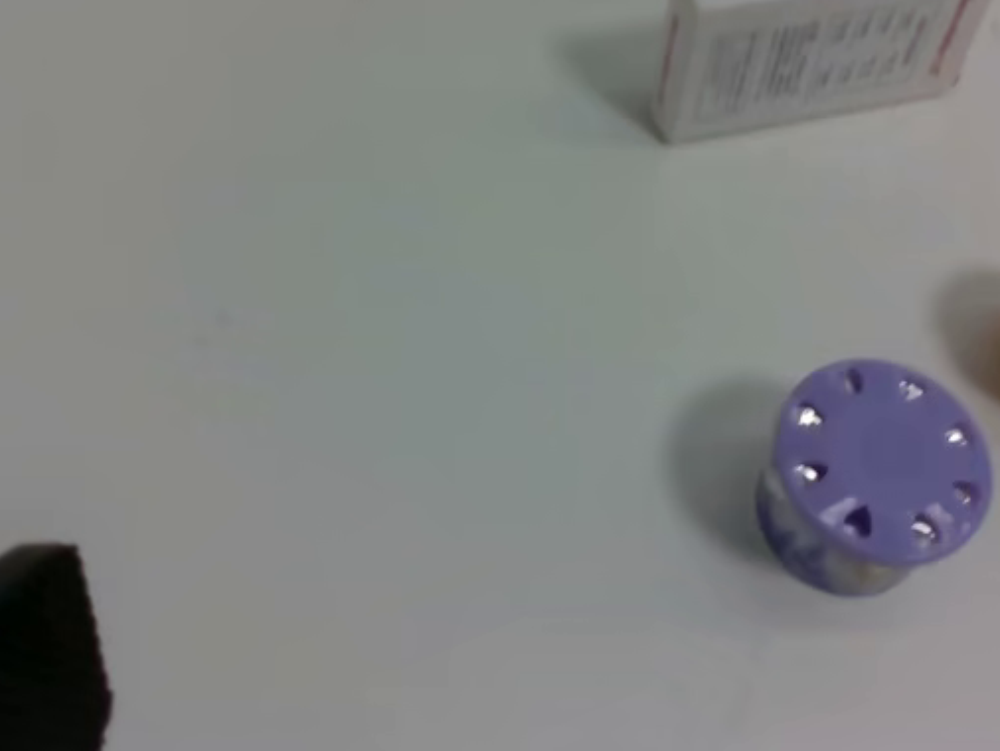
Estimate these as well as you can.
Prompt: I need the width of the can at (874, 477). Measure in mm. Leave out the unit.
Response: 82

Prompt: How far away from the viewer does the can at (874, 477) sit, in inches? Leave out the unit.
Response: 15.5

